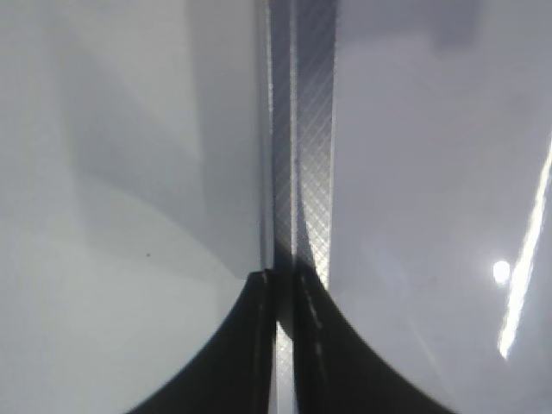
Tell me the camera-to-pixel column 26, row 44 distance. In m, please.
0.12 meters
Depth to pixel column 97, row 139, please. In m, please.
0.13 meters
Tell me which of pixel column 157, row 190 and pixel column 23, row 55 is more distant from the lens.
pixel column 157, row 190
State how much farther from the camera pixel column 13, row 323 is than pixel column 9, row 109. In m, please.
0.03 meters
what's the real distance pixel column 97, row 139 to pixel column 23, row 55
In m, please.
0.03 meters
